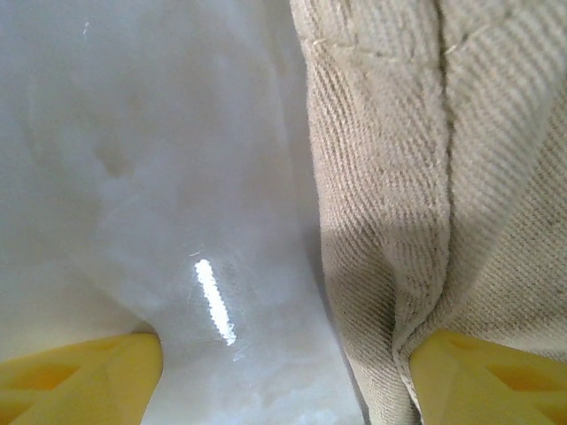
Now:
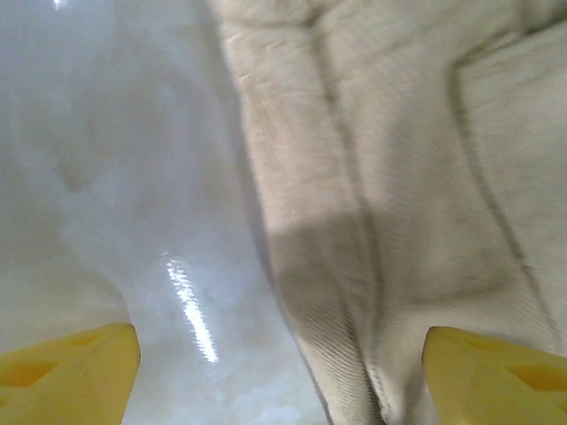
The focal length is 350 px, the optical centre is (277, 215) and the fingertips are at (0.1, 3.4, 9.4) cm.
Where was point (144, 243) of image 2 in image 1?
[187, 236]
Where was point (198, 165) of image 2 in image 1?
[251, 148]
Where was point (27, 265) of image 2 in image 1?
[61, 257]
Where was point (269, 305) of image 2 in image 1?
[314, 305]
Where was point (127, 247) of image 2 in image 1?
[168, 240]
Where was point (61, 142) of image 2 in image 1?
[103, 120]
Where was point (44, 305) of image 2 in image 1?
[78, 301]
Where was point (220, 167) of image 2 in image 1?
[273, 151]
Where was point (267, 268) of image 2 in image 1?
[316, 265]
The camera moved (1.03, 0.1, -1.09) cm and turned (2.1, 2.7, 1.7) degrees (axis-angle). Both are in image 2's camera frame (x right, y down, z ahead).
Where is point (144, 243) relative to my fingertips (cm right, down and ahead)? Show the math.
In image 1: (187, 236)
Lens distortion: small
Corrected for the turn = (187, 236) rotated by (-2.1, -2.7, -1.7) degrees = (170, 252)
Parallax in x = 170 - 144 = 26 px
Pixels from centre = 170 - 277 = -107 px
Depth = (focal length · move right - pixels from centre · move ahead) / parallax = (350 · 1.03 - (-107) · (-1.09)) / 26 = (360.5 - 116.63) / 26 = 243.87 / 26 = 9.4 cm
Right of the camera = (x - centre x) · depth / focal length = (144 - 277) · 9.4 / 350 = -3.6 cm
Down from the camera = (y - centre y) · depth / focal length = (243 - 215) · 9.4 / 350 = 0.8 cm
From the fingertips = (right, down, depth) - fingertips = (-3.6, 0.8, 9.4) - (0.1, 3.4, 9.4) = (-3.7, -2.6, 0.0) cm
Between the fingers? no
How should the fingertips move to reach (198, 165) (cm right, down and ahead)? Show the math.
In image 1: (251, 148)
Lens distortion: small
Corrected for the turn = (251, 148) rotated by (-2.1, -2.7, -1.7) degrees = (233, 162)
Parallax in x = 233 - 198 = 35 px
Pixels from centre = 233 - 277 = -44 px
Depth = (focal length · move right - pixels from centre · move ahead) / parallax = (350 · 1.03 - (-44) · (-1.09)) / 35 = (360.5 - 47.96) / 35 = 312.54 / 35 = 8.9 cm
Right of the camera = (x - centre x) · depth / focal length = (198 - 277) · 8.9 / 350 = -2.0 cm
Down from the camera = (y - centre y) · depth / focal length = (165 - 215) · 8.9 / 350 = -1.3 cm
From the fingertips = (right, down, depth) - fingertips = (-2.0, -1.3, 8.9) - (0.1, 3.4, 9.4) = (-2.1, -4.7, -0.5) cm
Between the fingers? no
